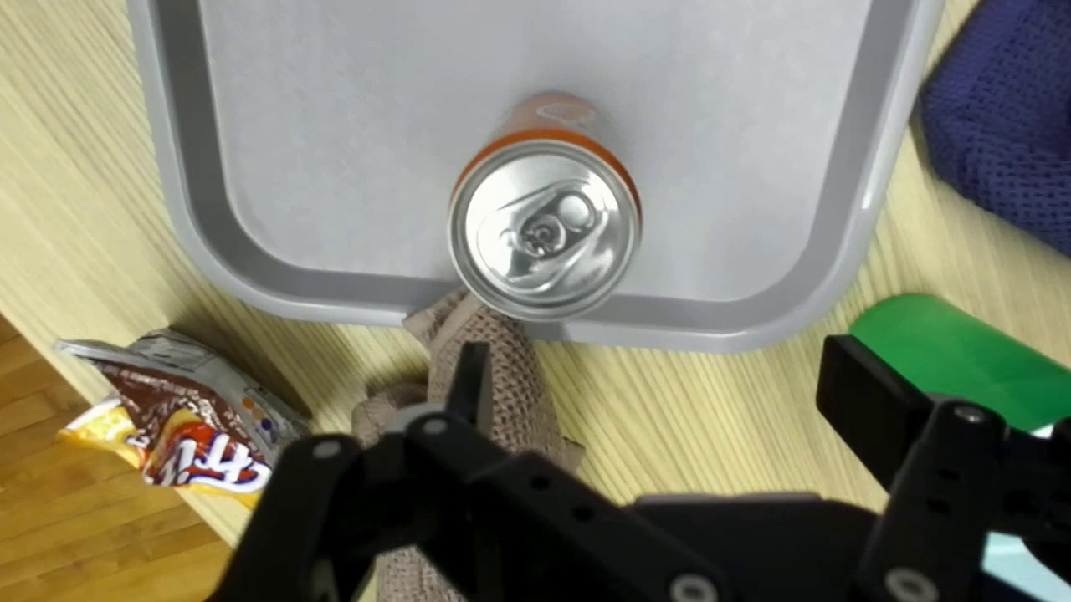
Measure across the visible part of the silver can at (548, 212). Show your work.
Actual size: about 5.3 cm
Edges: (477, 154), (623, 274)
Apparent size = sqrt((623 - 477)^2 + (274 - 154)^2) = 189 px
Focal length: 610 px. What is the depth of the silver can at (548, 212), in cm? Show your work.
Depth = focal length * actual size / apparent size = 610 * 5.3 / 189 = 17.1 cm
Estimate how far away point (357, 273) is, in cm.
29.2
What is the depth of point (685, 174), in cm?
26.6
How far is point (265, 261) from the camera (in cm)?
28.9
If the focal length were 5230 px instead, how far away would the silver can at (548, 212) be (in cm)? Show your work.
Depth = focal length * actual size / apparent size = 5230 * 5.3 / 189 = 146.7 cm
